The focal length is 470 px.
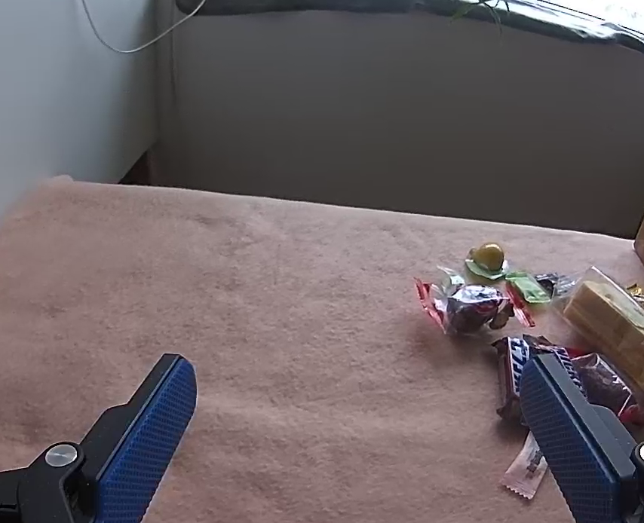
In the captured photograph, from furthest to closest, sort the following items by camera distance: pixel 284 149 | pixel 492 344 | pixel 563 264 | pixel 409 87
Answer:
pixel 284 149
pixel 409 87
pixel 563 264
pixel 492 344

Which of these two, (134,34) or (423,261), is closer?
(423,261)

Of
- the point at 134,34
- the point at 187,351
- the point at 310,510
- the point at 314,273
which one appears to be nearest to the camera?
the point at 310,510

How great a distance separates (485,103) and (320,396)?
0.697m

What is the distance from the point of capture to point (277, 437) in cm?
24.9

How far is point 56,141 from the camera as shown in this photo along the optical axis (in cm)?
49.8

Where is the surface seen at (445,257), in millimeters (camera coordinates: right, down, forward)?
(109, -3, 401)

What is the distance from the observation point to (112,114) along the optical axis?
0.644m

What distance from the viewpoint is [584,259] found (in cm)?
41.4

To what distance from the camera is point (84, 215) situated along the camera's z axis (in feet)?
1.329

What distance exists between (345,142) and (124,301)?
2.000 feet

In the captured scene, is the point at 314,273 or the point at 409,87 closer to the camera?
the point at 314,273

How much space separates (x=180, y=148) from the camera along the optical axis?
868 mm

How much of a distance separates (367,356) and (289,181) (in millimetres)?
640

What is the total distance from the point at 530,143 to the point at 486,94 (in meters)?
0.142

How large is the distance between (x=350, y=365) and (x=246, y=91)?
2.099 ft

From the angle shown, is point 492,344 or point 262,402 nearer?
point 262,402

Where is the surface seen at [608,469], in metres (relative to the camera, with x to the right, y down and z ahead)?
(0.050, 0.038, 0.065)

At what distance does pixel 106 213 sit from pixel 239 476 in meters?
0.292

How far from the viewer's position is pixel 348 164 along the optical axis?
872 mm

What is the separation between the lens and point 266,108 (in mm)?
812

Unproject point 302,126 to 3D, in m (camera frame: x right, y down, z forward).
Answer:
(-0.039, -0.247, 0.831)

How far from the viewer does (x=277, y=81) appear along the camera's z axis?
0.780 m
